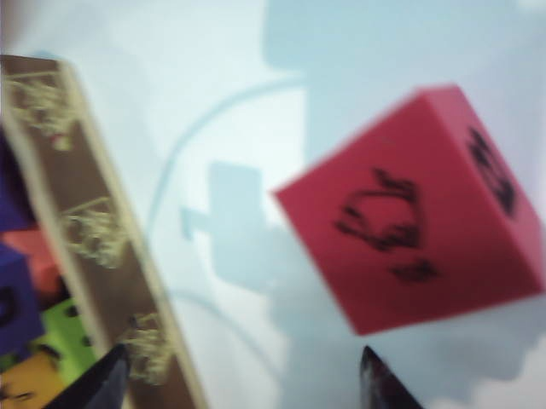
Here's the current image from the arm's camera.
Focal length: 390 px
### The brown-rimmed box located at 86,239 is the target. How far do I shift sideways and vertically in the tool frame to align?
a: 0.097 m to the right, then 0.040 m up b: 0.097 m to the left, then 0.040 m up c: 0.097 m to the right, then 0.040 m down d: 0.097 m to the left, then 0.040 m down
d

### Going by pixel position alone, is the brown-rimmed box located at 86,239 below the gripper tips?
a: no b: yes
a

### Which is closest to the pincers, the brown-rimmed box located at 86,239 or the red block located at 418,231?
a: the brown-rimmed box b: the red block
b

